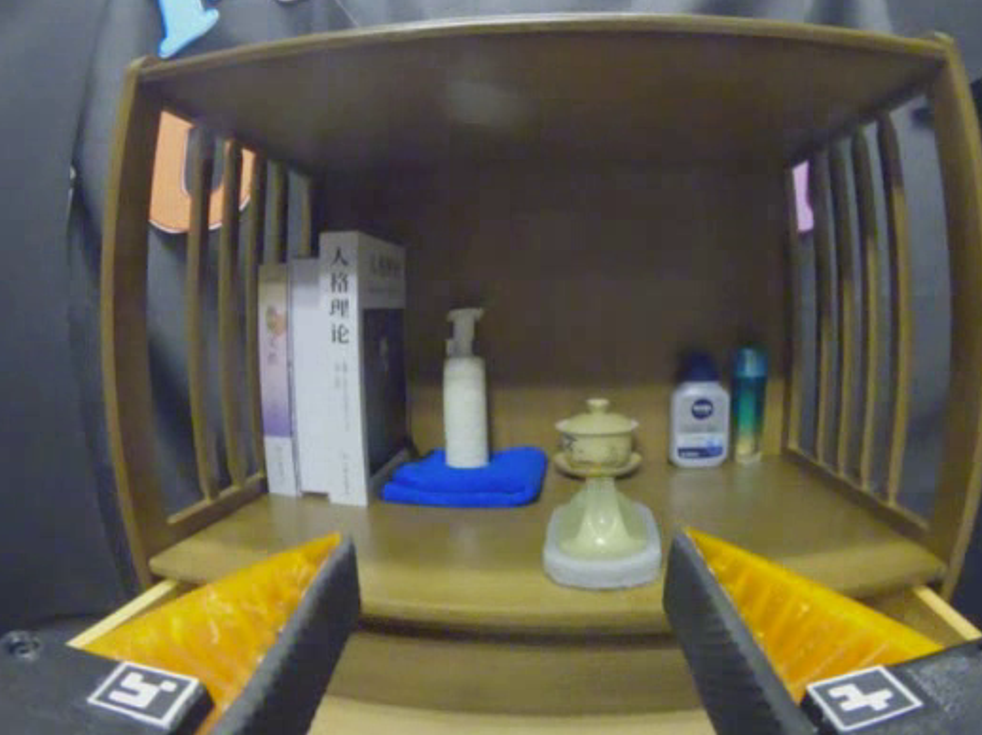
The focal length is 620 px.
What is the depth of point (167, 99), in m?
0.397
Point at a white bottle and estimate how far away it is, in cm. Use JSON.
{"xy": [463, 368], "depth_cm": 64.1}
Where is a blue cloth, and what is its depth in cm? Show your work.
Location: (505, 482)
Edges: (389, 477), (543, 477)
Size in the image = 543 − 389 = 154 px
True size ≈ 14.2 cm
Depth = focal length × true size / size in the image = 620 × 14.2 / 154 = 57.2 cm
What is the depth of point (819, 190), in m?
0.547
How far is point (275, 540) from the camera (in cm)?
42.8
